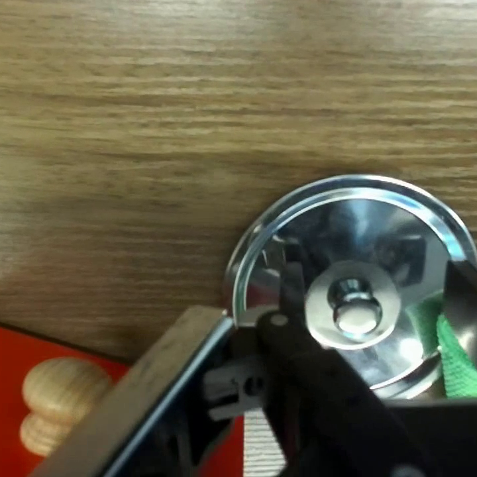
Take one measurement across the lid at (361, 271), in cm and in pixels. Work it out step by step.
Real size: about 6.8 cm
Opposite edges: (255, 222), (423, 301)
Size in the image = sqrt((423 - 255)^2 + (301 - 222)^2) = 186 px
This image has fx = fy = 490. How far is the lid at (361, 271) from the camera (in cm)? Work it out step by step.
Depth = focal length * real size / size in the image = 490 * 6.8 / 186 = 17.9 cm
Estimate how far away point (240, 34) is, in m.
0.157
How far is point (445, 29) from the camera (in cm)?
16.0
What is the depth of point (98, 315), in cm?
18.5
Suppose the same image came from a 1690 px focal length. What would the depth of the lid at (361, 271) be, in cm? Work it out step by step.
Depth = focal length * real size / size in the image = 1690 * 6.8 / 186 = 61.8 cm
